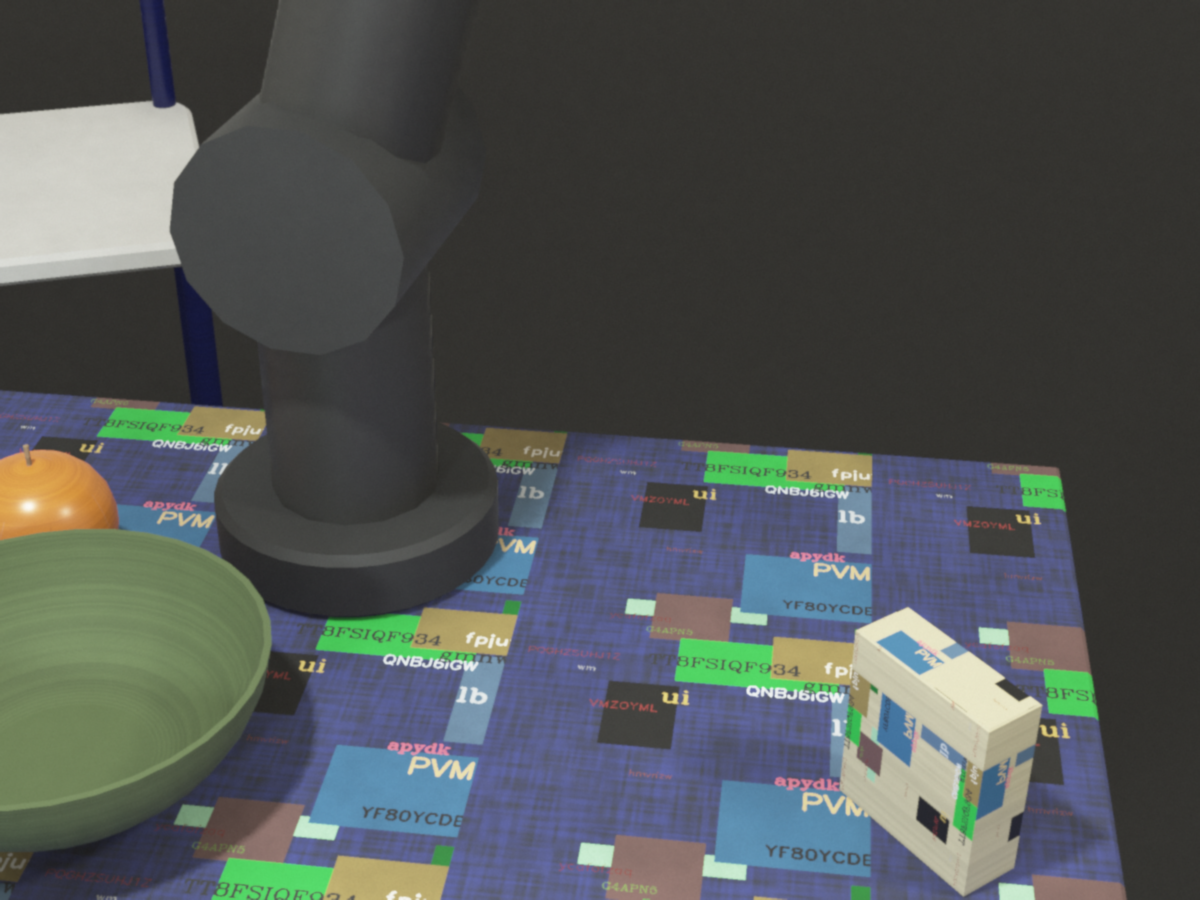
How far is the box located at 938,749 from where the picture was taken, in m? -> 0.68 metres
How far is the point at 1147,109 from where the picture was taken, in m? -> 3.50 metres
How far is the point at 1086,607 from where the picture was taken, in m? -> 2.16 metres
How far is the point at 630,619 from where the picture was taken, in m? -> 0.84 metres
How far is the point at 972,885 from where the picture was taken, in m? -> 0.70 metres
